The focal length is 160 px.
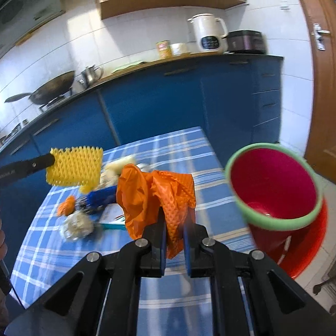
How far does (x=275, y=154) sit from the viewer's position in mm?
362

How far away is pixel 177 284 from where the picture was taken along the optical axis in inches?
6.56

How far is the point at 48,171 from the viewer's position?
0.585 feet

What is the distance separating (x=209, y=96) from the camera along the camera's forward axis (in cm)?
75.7

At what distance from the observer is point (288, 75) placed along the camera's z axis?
2.550 feet

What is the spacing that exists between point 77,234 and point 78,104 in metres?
0.553

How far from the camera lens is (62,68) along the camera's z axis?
775 mm

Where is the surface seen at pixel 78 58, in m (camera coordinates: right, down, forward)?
(-0.643, -0.774, 0.789)

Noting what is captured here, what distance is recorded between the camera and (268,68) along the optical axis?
771 mm

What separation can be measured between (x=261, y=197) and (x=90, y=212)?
0.504m

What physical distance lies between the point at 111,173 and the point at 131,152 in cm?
15.0

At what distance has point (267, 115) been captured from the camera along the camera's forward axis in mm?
971

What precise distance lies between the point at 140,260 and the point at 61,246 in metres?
0.308

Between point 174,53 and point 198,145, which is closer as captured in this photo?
point 198,145

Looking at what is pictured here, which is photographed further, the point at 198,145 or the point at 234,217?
the point at 198,145

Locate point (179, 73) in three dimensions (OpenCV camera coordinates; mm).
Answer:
(51, -439, 646)

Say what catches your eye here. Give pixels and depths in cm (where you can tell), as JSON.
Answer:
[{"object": "table", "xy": [188, 144], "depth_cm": 44.0}, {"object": "red bin", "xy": [276, 189], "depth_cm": 40.5}, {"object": "orange foam net", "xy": [175, 196]}]

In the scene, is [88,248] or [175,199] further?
[88,248]
